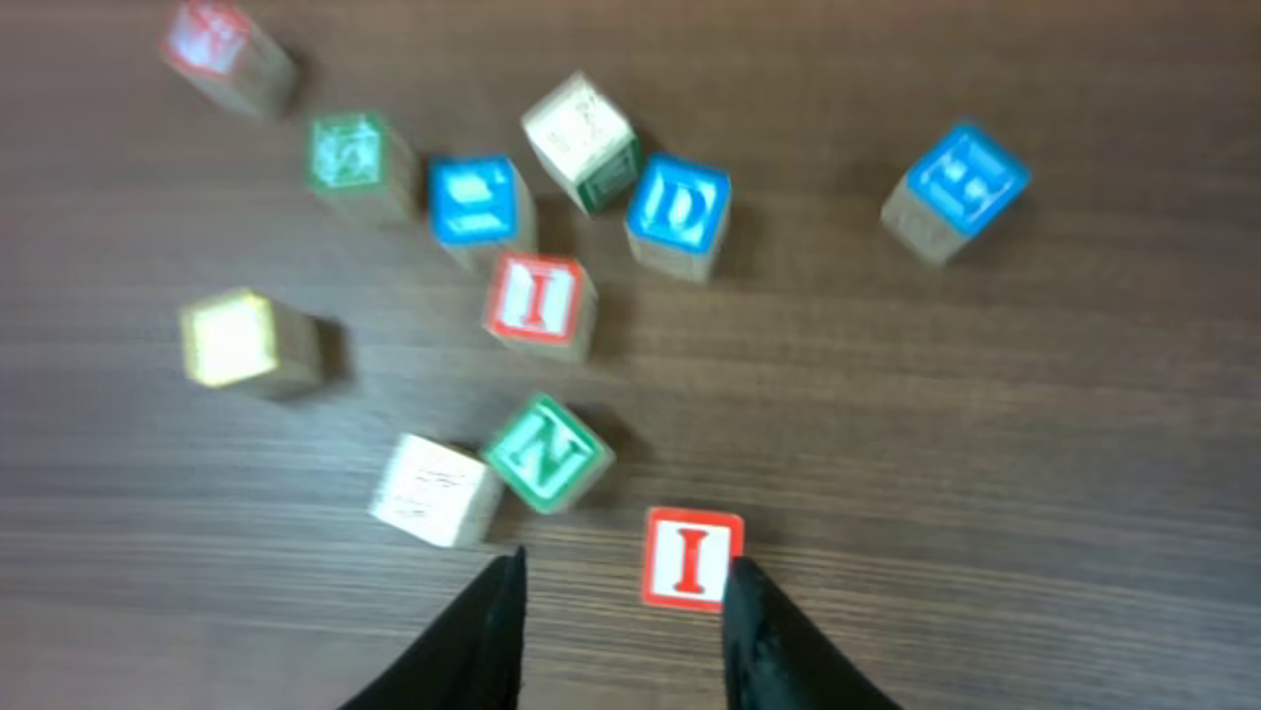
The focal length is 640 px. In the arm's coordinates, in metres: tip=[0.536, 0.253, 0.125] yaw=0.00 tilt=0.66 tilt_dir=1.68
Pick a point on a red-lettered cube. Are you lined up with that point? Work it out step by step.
Red-lettered cube: at (694, 545)
Where the gripper would land if lowered vertically: (654, 542)
Gap right in the picture ≈ 0.013 m
Gap up in the picture ≈ 0.000 m
Picture right, in the arm's axes = (cos(yaw), sin(yaw)) = (cos(0.00), sin(0.00)) = (1.000, 0.000)
Picture up, in the arm's axes = (-sin(yaw), cos(yaw)) = (0.000, 1.000)
Move = gap right * picture right + gap up * picture up = 0.013 * (1.000, 0.000) + 0.000 * (0.000, 1.000) = (0.013, 0.000) m
New position = tip + move = (0.536, 0.253) + (0.013, 0.000) = (0.549, 0.253) m
Length of the move = sqrt(0.013^2 + 0.000^2) = 0.013 m
Lined up (within 0.02 m)? 0.013 < 0.02, so yes
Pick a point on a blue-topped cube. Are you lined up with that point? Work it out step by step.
Blue-topped cube: at (680, 206)
Where the gripper would land if lowered vertically: (654, 542)
Gap right in the picture ≈ 0.009 m
Gap up in the picture ≈ 0.113 m
Picture right, in the arm's axes = (cos(yaw), sin(yaw)) = (cos(0.00), sin(0.00)) = (1.000, 0.000)
Picture up, in the arm's axes = (-sin(yaw), cos(yaw)) = (0.000, 1.000)
Move = gap right * picture right + gap up * picture up = 0.009 * (1.000, 0.000) + 0.113 * (0.000, 1.000) = (0.009, 0.113) m
New position = tip + move = (0.536, 0.253) + (0.009, 0.113) = (0.545, 0.366) m
Length of the move = sqrt(0.009^2 + 0.113^2) = 0.113 m
Lined up (within 0.02 m)? 0.113 >= 0.02, so no
